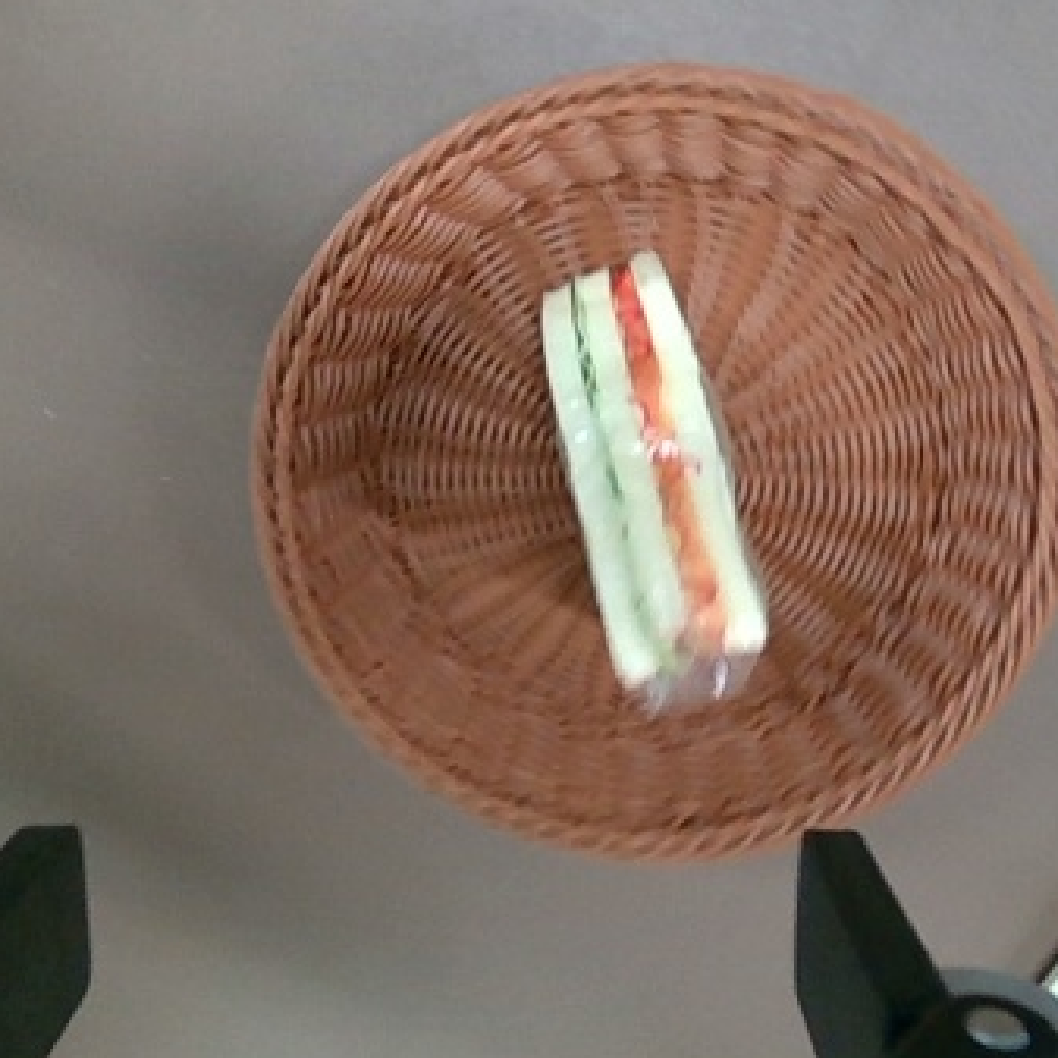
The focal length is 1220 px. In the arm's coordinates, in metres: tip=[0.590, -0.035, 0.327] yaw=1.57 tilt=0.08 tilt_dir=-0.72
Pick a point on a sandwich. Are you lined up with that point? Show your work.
Sandwich: pixel (651, 472)
Spot straight below the gripper: (549, 409)
Gap right in the picture ~ 0.036 m
Gap up in the picture ~ -0.007 m
Picture right, in the arm's axes = (cos(yaw), sin(yaw)) = (cos(1.57), sin(1.57)) = (0.001, 1.000)
Picture up, in the arm's axes = (-sin(yaw), cos(yaw)) = (-1.000, 0.001)
Move = gap right * picture right + gap up * picture up = 0.036 * (0.001, 1.000) + (-0.007) * (-1.000, 0.001) = (0.007, 0.036) m
Target = tip + move = (0.590, -0.035) + (0.007, 0.036) = (0.597, 0.001) m
Distance to move = sqrt(0.007**2 + 0.036**2) = 0.037 m
Lined up (within 0.02 m)? 0.037 >= 0.02, so no
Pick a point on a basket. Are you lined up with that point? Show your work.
Basket: pixel (372, 598)
Spot straight below the gripper: (549, 409)
Gap right in the picture ~ -0.070 m
Gap up in the picture ~ -0.074 m
Picture right, in the arm's axes = (cos(yaw), sin(yaw)) = (cos(1.57), sin(1.57)) = (0.001, 1.000)
Picture up, in the arm's axes = (-sin(yaw), cos(yaw)) = (-1.000, 0.001)
Move = gap right * picture right + gap up * picture up = -0.070 * (0.001, 1.000) + (-0.074) * (-1.000, 0.001) = (0.074, -0.070) m
Target = tip + move = (0.590, -0.035) + (0.074, -0.070) = (0.664, -0.105) m
Distance to move = sqrt(0.074**2 + (-0.070)**2) = 0.102 m
Lined up (within 0.02 m)? 0.102 >= 0.02, so no
